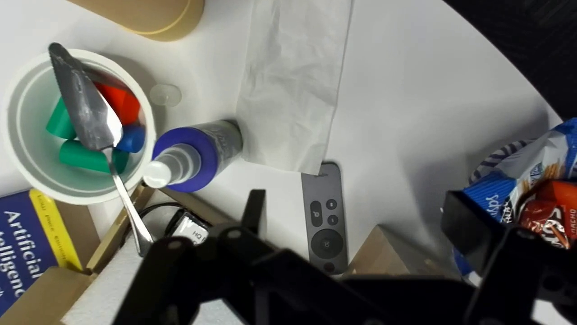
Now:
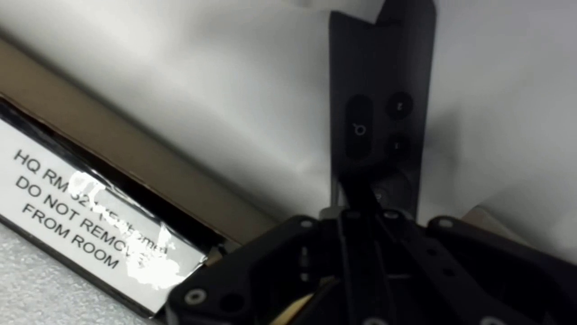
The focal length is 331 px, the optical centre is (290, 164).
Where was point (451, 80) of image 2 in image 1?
[353, 191]
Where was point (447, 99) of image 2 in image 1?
[353, 198]
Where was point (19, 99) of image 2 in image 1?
[200, 214]
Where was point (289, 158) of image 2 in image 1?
[292, 227]
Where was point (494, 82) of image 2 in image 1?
[371, 190]
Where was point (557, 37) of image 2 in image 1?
[391, 172]
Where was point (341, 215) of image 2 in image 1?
on the gripper
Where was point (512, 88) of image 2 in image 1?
[379, 191]
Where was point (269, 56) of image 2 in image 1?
[280, 188]
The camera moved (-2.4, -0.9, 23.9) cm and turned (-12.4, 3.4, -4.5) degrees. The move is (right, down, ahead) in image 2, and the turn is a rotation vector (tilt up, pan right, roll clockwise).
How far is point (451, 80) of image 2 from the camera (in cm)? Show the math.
In image 1: (353, 191)
Lens distortion: small
With the camera's turn undone = (353, 191) rotated by (12.4, -3.4, 4.5) degrees = (334, 123)
Shift in x = 334 − 451 = -117 px
Pixels from centre = 334 − 290 = 44 px
Depth = (focal length × move right − pixels from centre × move ahead) ÷ shift = (331 × (-2.4) − 44 × 23.9) ÷ (-117) = (-794.4 − 1051.6) ÷ (-117) = -1846 ÷ (-117) = 15.8 cm
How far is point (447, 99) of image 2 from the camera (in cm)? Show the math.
In image 1: (353, 198)
Lens distortion: small
With the camera's turn undone = (353, 198) rotated by (12.4, -3.4, 4.5) degrees = (333, 130)
Shift in x = 333 − 447 = -114 px
Pixels from centre = 333 − 290 = 43 px
Depth = (focal length × move right − pixels from centre × move ahead) ÷ shift = (331 × (-2.4) − 43 × 23.9) ÷ (-114) = (-794.4 − 1027.7) ÷ (-114) = -1822.1 ÷ (-114) = 16.0 cm
